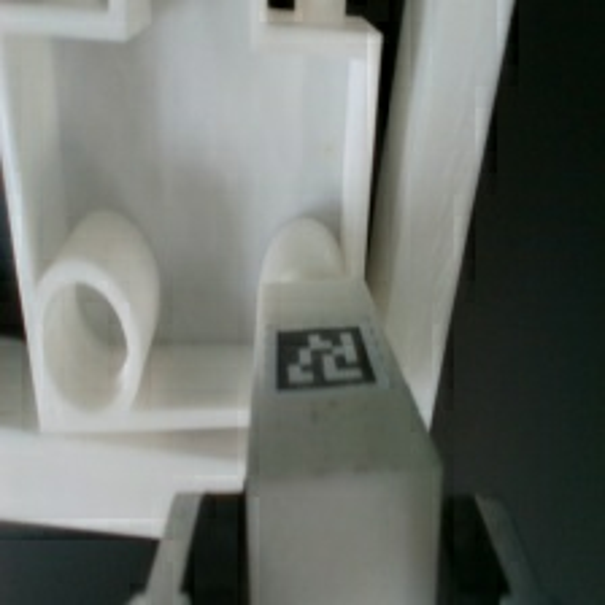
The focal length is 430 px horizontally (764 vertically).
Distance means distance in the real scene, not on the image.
The distance from pixel (68, 314) to pixel (506, 403) is 17 centimetres.
Seen from the camera, pixel (130, 247) lies at a depth of 14 centimetres.
Comparing pixel (71, 276) with pixel (506, 403), the object at greater depth is pixel (506, 403).
In the real scene, pixel (130, 247) and pixel (266, 176) are separated by 5 centimetres, point to point.
For pixel (503, 206) versus pixel (144, 341), the deeper object is pixel (503, 206).
Pixel (71, 276) and pixel (503, 206) sit about 15 centimetres from each other.
As far as I can tell, pixel (266, 176) is 15 centimetres from the camera.
